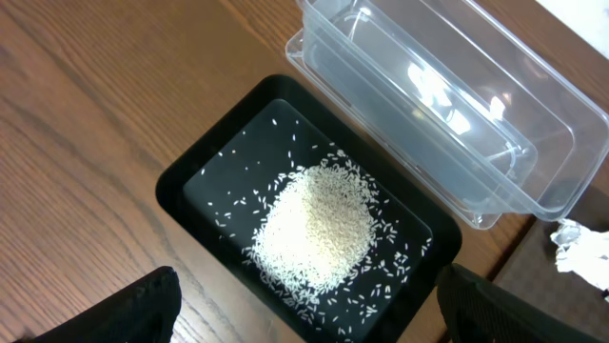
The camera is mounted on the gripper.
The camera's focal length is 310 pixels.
If this image were spun half a turn, would the gripper appear left of the white tissue?
No
Which side of the frame, left or right, is free of the white tissue?
Left
